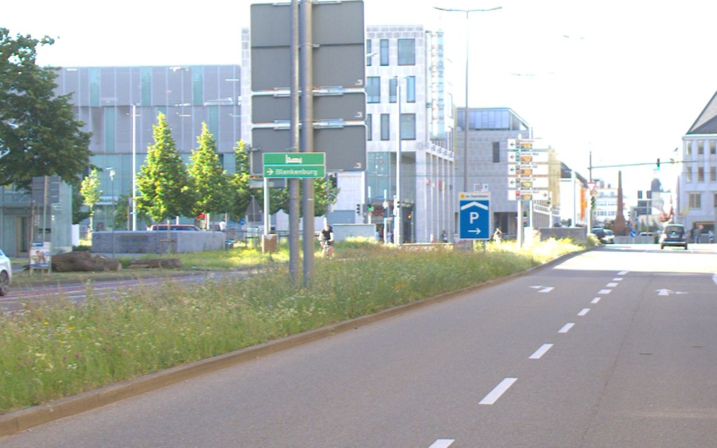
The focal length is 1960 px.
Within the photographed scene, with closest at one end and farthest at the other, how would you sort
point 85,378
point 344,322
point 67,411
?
point 67,411, point 85,378, point 344,322

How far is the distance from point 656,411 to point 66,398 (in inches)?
193

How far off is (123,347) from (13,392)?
307 centimetres

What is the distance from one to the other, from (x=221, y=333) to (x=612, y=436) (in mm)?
7296

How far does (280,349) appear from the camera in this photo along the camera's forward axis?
2210 centimetres

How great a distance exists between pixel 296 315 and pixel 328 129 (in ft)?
28.7

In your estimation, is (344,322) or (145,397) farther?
(344,322)

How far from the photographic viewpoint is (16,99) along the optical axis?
6819 cm

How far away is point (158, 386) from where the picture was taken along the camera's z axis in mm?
16962

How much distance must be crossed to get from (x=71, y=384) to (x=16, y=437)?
84.2 inches

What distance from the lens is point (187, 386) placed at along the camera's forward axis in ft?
57.5

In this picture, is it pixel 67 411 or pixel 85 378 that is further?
pixel 85 378

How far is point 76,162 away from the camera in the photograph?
67.8 meters

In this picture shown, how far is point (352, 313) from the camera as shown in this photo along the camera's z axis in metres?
27.9

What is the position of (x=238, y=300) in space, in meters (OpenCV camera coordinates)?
(-1.66, 1.05, 27.08)

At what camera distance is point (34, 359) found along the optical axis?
15.9 m

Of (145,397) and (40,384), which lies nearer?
(40,384)

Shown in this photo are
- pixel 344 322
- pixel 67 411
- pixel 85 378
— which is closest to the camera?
pixel 67 411

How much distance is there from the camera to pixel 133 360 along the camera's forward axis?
17216mm

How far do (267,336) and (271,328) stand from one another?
86 centimetres

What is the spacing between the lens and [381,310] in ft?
99.4

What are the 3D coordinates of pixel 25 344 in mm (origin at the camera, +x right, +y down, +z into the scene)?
(-2822, 1021, 16550)

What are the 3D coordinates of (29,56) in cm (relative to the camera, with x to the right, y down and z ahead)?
(-1150, -583, 6853)
